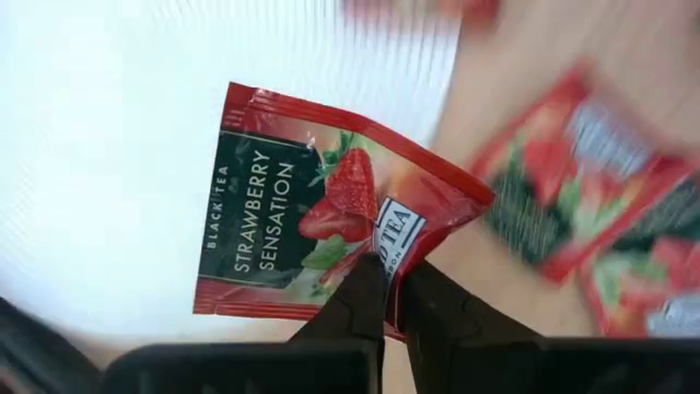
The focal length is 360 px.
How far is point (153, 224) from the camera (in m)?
0.19
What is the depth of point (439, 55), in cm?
15.4
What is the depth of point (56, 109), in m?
0.20
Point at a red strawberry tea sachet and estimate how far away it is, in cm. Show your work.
Position in the image: (574, 165)
Edge pixels: (500, 237), (633, 117)
Apparent size = sqrt((633 - 500)**2 + (237 - 117)**2) = 179 px
Physical size ~ 7.1 cm
Depth = focal length * physical size / apparent size = 360 * 7.1 / 179 = 14.3 cm
